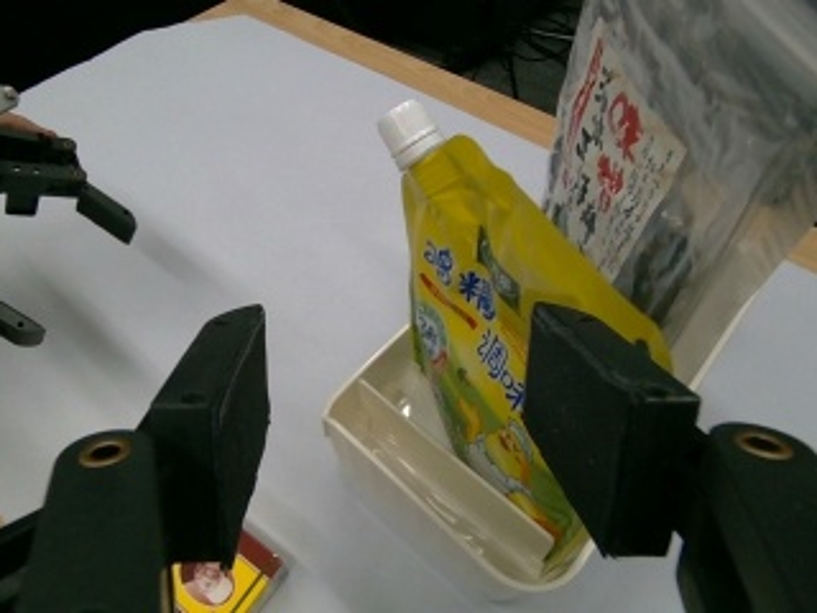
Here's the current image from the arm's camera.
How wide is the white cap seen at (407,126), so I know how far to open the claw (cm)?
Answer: It's about 1.9cm across.
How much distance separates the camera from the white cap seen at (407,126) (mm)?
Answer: That's 207mm.
